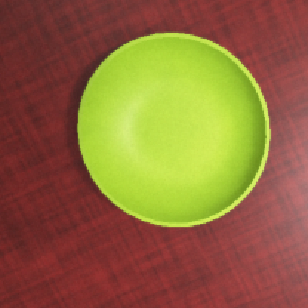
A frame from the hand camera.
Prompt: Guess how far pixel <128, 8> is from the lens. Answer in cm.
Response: 34.2 centimetres

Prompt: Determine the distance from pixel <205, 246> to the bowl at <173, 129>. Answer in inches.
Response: 4.1 inches

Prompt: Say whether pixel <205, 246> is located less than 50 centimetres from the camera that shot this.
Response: Yes

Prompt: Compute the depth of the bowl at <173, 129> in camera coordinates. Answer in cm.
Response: 33.5 centimetres

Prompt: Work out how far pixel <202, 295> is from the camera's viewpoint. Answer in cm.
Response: 34.4 centimetres

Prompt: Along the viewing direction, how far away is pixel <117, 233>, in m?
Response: 0.360 metres

